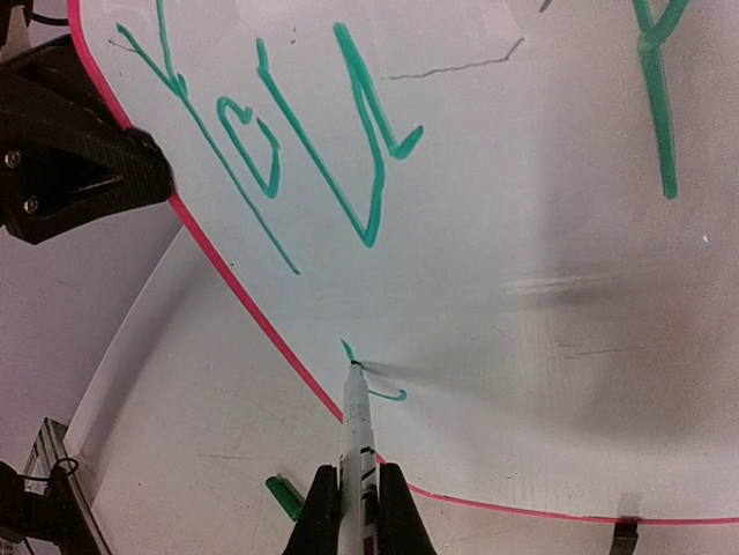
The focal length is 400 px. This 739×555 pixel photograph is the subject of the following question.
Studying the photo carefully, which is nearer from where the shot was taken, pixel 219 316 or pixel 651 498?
pixel 651 498

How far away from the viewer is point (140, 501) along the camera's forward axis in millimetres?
346

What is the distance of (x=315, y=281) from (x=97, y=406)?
551 mm

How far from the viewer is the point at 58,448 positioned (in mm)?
465

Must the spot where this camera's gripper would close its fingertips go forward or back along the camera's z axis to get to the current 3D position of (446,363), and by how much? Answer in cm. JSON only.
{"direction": "forward", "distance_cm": 2.4}

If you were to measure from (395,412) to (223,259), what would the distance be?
0.294 feet

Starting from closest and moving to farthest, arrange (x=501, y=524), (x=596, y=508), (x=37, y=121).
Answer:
(x=37, y=121), (x=596, y=508), (x=501, y=524)

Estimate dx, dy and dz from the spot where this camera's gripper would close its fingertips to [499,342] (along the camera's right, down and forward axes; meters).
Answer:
(0.035, -0.034, 0.008)

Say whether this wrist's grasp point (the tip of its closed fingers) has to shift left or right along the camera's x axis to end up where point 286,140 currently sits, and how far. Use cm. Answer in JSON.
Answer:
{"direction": "left", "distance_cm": 1.9}

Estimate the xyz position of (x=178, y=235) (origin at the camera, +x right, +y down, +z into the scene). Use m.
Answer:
(-0.300, -0.072, 0.606)

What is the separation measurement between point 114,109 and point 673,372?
18.1 centimetres

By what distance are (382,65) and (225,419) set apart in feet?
1.177

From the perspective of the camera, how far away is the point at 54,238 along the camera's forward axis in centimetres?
46.7

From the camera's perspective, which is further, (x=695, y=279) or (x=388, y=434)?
(x=388, y=434)

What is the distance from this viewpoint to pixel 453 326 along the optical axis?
0.345ft

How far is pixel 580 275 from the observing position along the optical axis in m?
0.077

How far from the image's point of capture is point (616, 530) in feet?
0.506

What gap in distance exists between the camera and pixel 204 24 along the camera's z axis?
0.230 ft

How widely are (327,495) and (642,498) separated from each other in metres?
0.160

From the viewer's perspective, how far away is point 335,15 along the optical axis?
0.200 ft

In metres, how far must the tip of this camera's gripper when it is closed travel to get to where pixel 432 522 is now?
0.172

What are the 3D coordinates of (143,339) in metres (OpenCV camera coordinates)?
(-0.304, 0.084, 0.498)

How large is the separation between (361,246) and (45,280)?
1.938ft

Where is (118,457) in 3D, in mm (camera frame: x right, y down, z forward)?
(-302, 222, 399)

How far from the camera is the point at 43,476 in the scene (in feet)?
1.443

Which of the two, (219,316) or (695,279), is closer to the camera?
(695,279)

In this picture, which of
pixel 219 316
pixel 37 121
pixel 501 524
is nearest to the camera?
pixel 37 121
